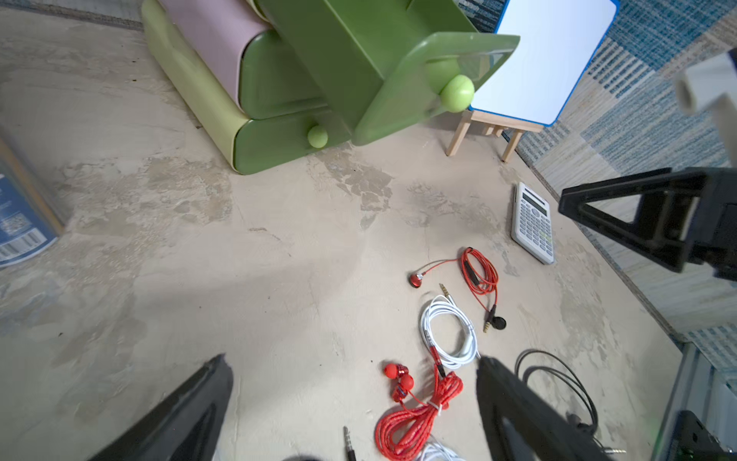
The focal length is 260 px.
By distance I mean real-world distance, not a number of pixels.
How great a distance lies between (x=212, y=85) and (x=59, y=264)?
7.16 inches

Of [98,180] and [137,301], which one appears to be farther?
[98,180]

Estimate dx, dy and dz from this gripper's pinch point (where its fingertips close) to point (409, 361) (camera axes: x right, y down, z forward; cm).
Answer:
(5.2, 7.7, 16.0)

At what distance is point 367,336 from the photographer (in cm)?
25.1

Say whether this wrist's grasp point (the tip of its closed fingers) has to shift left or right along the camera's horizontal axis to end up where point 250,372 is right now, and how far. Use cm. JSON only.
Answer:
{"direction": "left", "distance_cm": 8.2}

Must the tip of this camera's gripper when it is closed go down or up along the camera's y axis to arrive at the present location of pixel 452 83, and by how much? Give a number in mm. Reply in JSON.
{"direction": "up", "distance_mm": 140}

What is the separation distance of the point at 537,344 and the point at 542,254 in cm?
15.4

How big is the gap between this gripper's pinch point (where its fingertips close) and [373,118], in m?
0.114

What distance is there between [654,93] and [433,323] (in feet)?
2.090

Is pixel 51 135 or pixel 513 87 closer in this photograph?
pixel 51 135

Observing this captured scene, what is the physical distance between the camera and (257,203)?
28.2 cm

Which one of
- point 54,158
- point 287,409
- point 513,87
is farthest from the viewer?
point 513,87

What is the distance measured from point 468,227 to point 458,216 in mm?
23

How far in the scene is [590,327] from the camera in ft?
1.313

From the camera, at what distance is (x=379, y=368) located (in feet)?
0.788

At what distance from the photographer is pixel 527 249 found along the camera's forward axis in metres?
0.436

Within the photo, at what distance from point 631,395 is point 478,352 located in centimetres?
26.7

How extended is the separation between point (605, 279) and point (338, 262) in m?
0.547

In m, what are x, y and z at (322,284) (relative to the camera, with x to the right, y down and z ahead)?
(-0.035, 0.058, 0.262)

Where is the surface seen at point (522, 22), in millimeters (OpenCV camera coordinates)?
(248, -282, 385)

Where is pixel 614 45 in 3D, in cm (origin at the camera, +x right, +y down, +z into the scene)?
(53.7, -34.7, 53.4)

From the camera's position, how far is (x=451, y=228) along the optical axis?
0.391 meters

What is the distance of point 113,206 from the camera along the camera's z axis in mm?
223

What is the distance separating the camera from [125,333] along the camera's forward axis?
183 millimetres

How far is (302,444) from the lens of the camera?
0.189 m

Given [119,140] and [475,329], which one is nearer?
[119,140]

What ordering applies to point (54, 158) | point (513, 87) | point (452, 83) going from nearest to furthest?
point (452, 83), point (54, 158), point (513, 87)
